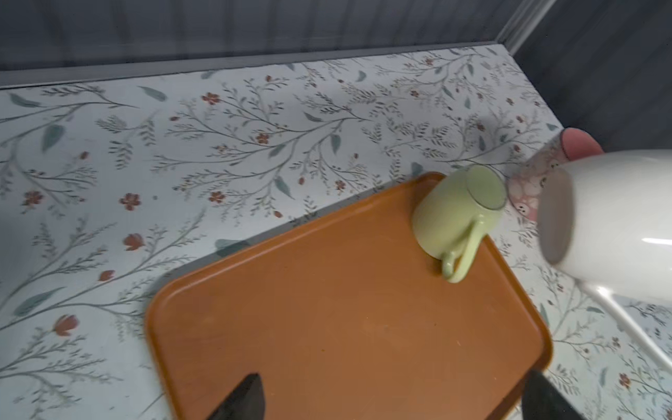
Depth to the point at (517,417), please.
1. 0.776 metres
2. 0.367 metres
2. 0.367 metres
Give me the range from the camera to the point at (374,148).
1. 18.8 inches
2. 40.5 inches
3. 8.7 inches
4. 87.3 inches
1. 18.8 inches
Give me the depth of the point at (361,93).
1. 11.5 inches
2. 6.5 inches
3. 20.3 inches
3. 20.3 inches
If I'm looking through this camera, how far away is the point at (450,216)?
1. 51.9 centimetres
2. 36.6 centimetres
2. 36.6 centimetres
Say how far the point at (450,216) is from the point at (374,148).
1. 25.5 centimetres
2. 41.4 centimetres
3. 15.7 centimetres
3. 15.7 centimetres
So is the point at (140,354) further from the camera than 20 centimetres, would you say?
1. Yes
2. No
1. Yes
